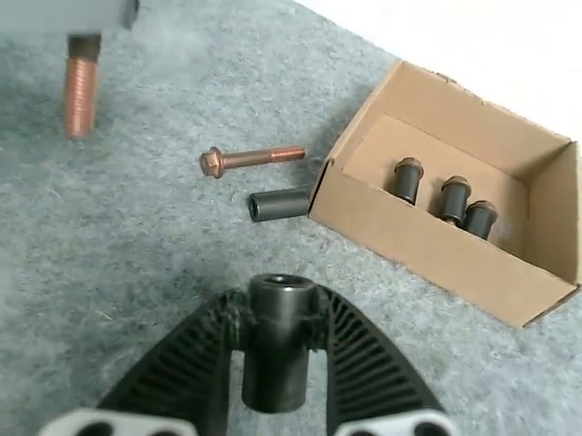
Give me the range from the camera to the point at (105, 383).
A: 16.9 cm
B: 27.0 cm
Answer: A
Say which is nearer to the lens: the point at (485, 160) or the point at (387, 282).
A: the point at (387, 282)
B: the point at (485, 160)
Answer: A
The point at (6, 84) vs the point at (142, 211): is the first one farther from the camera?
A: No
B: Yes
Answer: B
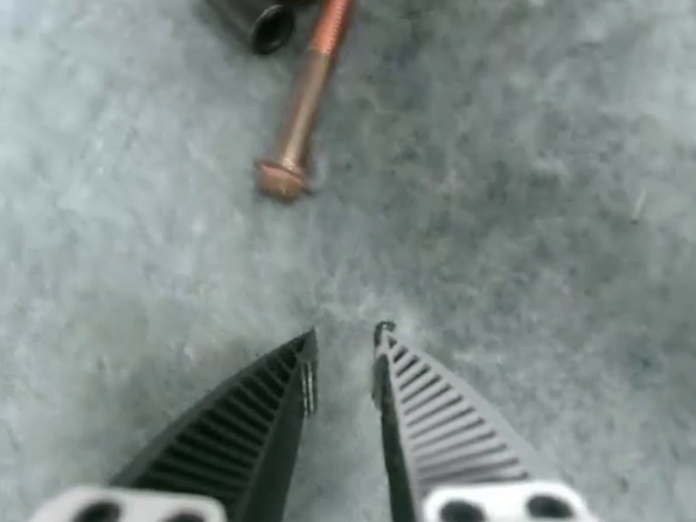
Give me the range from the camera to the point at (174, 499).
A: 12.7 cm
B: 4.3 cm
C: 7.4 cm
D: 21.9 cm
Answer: C
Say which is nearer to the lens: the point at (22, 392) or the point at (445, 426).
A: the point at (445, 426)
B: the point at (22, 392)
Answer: A
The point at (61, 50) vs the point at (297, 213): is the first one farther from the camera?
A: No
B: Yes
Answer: B
